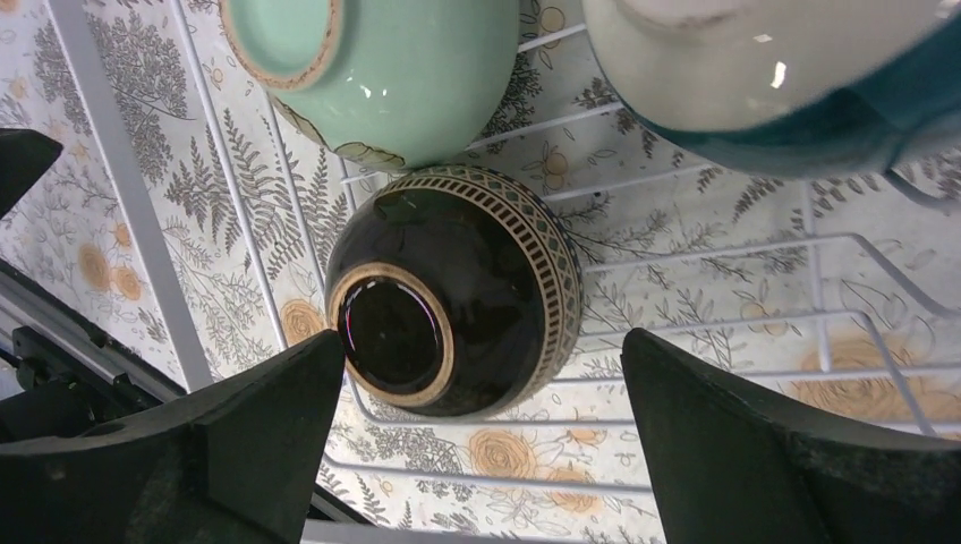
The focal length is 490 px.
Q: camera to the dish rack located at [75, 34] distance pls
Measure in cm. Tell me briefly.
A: Approximately 15.8cm.
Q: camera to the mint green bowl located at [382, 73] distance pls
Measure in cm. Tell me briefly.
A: Approximately 16.2cm.
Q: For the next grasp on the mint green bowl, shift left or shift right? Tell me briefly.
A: The answer is left.
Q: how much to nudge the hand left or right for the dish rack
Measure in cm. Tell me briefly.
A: Roughly 13.3cm to the left for the dish rack.
